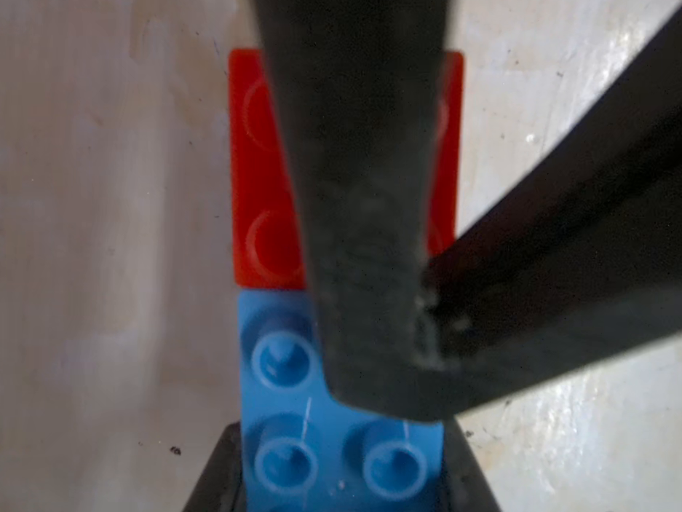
Q: Give me the depth of point (202, 95). Give it in cm.
A: Approx. 12.5 cm
Q: distance camera point (180, 182)
Give it in cm.
A: Approx. 13.0 cm
Q: Please tell me the depth of point (91, 367) as seen from the camera. Give it in cm.
A: Approx. 14.0 cm
Q: Please report the distance between the lens and point (545, 13). Give it in cm.
A: Approx. 11.9 cm
Q: Need depth of point (182, 274) from the camera. Give it in cm.
A: Approx. 13.5 cm
Q: How far is point (65, 336) from where the picture was taken? Give it in cm.
A: Approx. 13.9 cm
Q: How much is the distance from point (192, 214) to point (182, 274)? Give it in cm.
A: Approx. 1.6 cm
